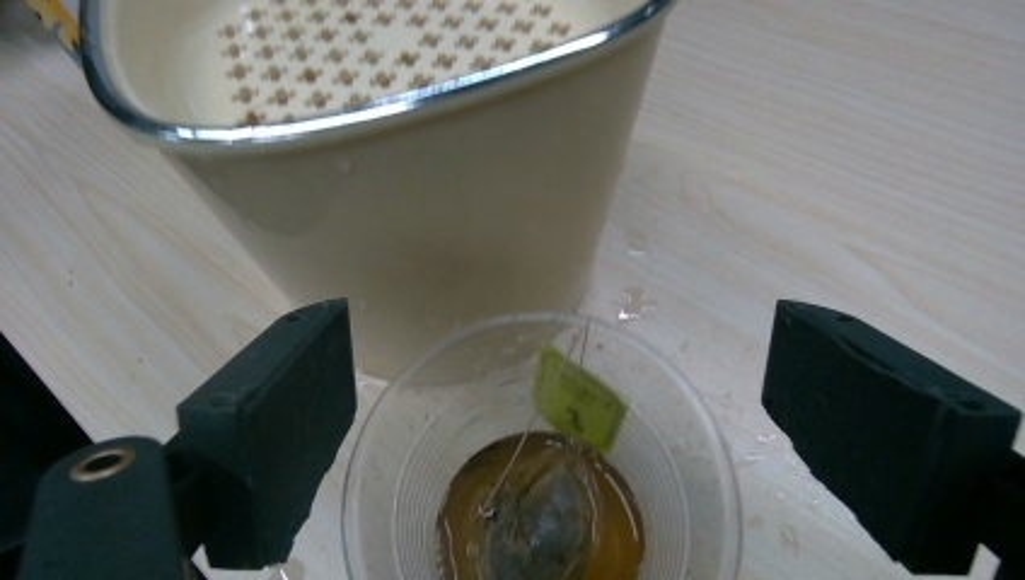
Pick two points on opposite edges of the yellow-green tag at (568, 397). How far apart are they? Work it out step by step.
True size ≈ 3.6 cm
Edge pixels: (537, 375), (618, 433)
Size in the image = √((618 - 537)² + (433 - 375)²) = 100 px
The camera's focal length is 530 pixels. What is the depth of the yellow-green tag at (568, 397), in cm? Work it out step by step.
Distance from the camera = focal length × true size / size in the image = 530 × 3.6 / 100 = 19.1 cm
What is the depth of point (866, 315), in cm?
21.7
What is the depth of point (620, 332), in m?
0.21
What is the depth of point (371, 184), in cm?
11.3
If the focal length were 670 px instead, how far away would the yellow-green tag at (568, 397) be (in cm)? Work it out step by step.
Distance from the camera = focal length × true size / size in the image = 670 × 3.6 / 100 = 24.1 cm
